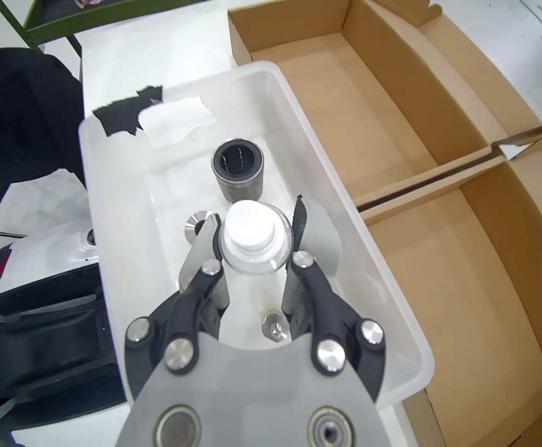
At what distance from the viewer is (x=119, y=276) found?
16.3 centimetres

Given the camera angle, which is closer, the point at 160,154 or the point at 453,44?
the point at 160,154

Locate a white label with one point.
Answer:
(175, 119)

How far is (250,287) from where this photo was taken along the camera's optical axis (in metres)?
0.23

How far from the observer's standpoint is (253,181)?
0.20 m

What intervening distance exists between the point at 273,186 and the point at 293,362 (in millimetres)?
224

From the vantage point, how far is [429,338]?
20.8 centimetres

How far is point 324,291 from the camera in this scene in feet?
0.25

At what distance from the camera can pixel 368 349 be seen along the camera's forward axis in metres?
0.06

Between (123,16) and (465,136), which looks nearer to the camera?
(465,136)

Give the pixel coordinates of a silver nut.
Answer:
[275,329]

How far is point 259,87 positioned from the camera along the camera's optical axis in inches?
8.65

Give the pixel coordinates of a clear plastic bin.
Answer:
(96, 203)

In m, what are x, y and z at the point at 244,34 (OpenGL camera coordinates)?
(-0.027, 0.279, -0.301)

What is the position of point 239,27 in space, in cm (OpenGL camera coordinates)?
(-3.3, 28.0, -28.9)

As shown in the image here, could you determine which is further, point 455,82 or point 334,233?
point 455,82

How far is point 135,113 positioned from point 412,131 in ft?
1.18

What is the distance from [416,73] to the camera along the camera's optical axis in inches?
9.97

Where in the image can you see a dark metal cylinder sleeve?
(238, 175)

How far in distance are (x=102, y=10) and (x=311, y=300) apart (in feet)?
3.33

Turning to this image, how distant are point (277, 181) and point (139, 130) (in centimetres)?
16.6
